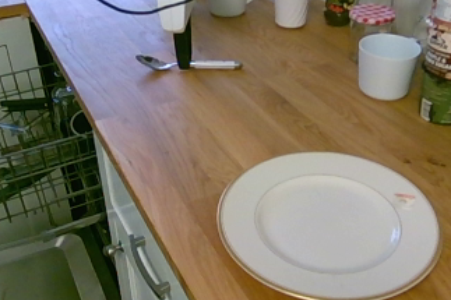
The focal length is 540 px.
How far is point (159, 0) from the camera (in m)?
0.843
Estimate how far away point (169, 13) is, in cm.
85.0
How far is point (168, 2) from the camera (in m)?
0.843
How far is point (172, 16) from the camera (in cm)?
85.1
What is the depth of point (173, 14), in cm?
85.0
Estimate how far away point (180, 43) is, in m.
0.935
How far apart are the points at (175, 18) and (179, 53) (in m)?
0.104
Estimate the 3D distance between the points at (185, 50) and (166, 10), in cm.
11.0
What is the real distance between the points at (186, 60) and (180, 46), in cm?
3.0
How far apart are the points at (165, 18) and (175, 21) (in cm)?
1.6
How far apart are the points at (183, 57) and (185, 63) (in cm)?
1.2
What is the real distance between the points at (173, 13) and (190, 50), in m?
0.172
